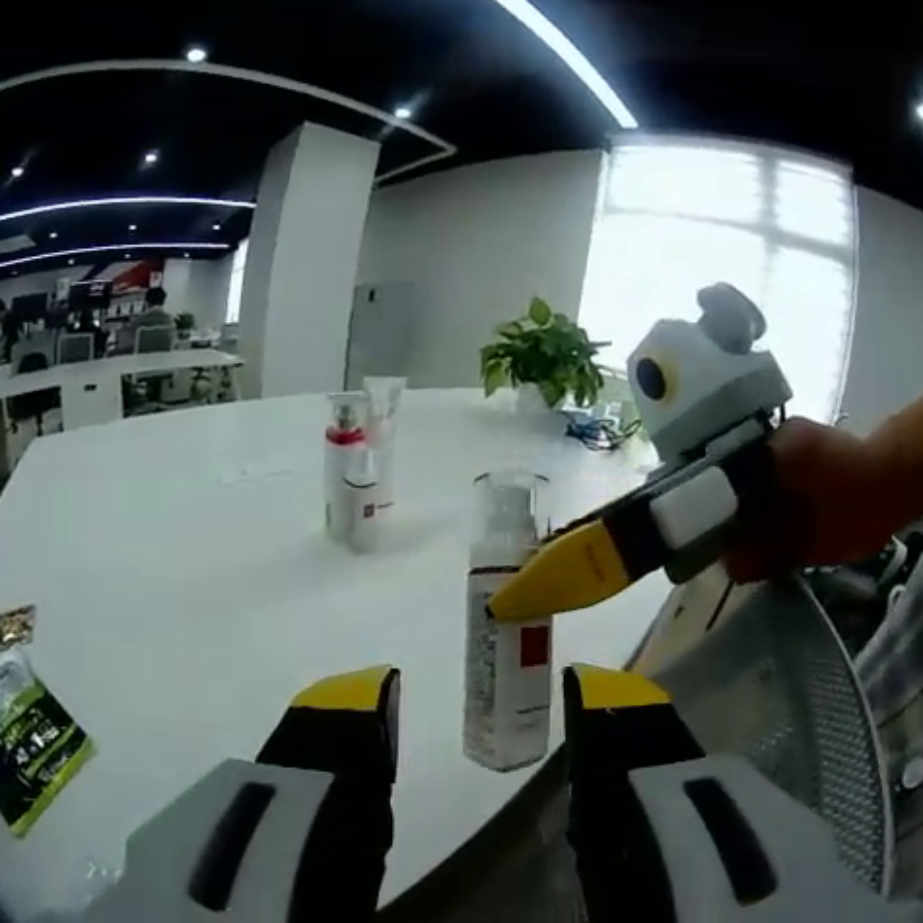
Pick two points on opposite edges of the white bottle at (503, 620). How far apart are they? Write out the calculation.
Physical size ≈ 3.2 cm
Opposite edges: (466, 620), (549, 622)
Apparent size = √((549 - 466)² + (622 - 620)²) = 83 px
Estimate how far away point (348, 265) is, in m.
2.628
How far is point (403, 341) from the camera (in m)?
3.364
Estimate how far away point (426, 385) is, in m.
3.304
